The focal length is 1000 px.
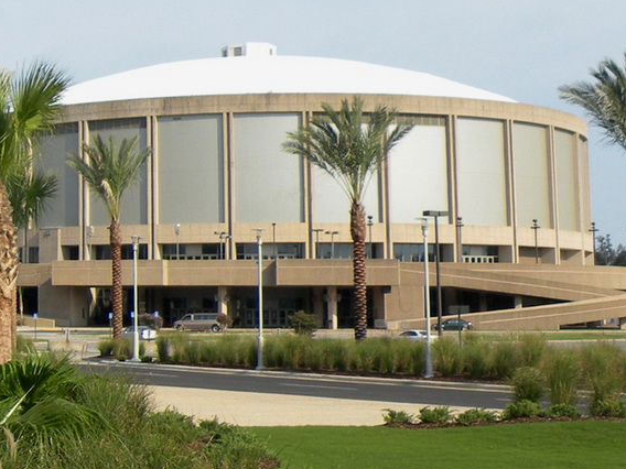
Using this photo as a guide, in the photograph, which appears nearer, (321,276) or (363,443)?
(363,443)

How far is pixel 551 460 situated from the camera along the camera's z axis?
40.5 ft

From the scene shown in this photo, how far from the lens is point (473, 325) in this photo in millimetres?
70763

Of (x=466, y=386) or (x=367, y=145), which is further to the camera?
(x=367, y=145)

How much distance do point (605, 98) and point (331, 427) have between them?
2800 centimetres

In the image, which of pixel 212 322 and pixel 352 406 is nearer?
pixel 352 406

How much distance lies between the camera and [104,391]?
442 inches

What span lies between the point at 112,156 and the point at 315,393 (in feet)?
95.6

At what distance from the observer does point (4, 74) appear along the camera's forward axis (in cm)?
1608

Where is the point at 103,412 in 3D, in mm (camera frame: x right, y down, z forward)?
(-2254, 1911, 10705)

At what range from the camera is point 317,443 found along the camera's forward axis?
14.1 meters

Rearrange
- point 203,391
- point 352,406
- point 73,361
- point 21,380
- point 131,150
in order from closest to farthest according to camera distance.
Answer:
point 21,380, point 73,361, point 352,406, point 203,391, point 131,150

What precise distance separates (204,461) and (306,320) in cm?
5425

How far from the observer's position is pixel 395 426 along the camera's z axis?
16.2m

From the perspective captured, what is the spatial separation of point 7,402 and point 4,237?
28.3 feet

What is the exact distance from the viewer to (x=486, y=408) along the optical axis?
68.3ft

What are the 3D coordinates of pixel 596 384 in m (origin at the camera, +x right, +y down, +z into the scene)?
(4.86, 2.58, 17.04)

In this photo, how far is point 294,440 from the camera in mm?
14228

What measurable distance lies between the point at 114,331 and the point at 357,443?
3841 centimetres

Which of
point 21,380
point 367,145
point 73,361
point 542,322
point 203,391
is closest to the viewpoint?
point 21,380

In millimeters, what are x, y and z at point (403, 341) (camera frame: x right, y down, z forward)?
(3013, 3560, 32987)

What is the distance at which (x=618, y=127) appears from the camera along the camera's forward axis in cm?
3957

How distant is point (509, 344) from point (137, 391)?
1834 cm
